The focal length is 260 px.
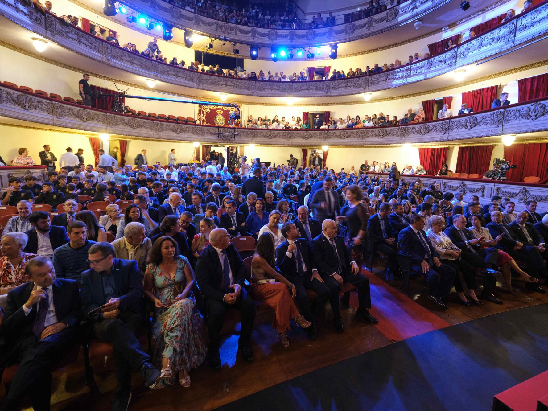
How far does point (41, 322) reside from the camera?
6.60ft

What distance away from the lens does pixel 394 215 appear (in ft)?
14.7

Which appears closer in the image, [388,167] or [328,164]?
[388,167]

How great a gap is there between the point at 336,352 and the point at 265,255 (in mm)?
1215

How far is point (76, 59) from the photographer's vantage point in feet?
35.0

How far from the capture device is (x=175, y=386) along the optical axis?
7.30 feet

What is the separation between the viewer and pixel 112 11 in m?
11.6

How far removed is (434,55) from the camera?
1137 cm

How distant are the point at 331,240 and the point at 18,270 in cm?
316

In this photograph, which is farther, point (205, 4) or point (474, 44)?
point (205, 4)

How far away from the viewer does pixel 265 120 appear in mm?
16924

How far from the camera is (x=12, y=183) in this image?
5265 millimetres

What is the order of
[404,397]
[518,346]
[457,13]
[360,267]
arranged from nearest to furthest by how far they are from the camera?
1. [404,397]
2. [518,346]
3. [360,267]
4. [457,13]

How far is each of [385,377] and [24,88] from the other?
12293mm

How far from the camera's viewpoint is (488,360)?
2.46m

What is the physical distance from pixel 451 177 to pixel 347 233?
8278mm

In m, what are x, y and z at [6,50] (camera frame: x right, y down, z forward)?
(-9.30, -5.41, 9.22)

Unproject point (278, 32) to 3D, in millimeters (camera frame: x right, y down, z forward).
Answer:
(351, -11385, 16899)

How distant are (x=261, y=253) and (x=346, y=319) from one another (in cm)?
141

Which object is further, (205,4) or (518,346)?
(205,4)

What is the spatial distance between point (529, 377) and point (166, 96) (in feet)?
57.9

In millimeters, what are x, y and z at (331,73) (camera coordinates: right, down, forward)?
(3833, -8700, 16898)

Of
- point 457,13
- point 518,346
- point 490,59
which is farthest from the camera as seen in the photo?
point 457,13
